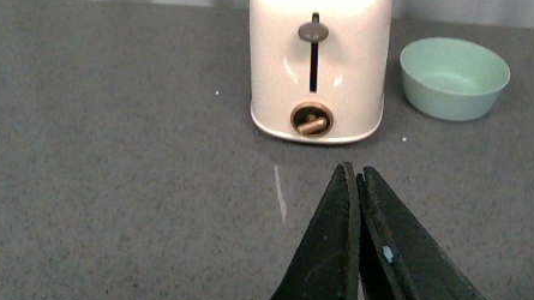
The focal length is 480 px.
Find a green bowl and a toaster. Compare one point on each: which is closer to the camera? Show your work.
Green bowl: at (455, 79), depth ≈ 58.6 cm
Toaster: at (318, 25), depth ≈ 37.8 cm
Comparison: 37.8 < 58.6
Answer: toaster
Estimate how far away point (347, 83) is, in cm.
42.2
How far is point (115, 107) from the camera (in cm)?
53.0
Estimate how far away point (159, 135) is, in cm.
49.0
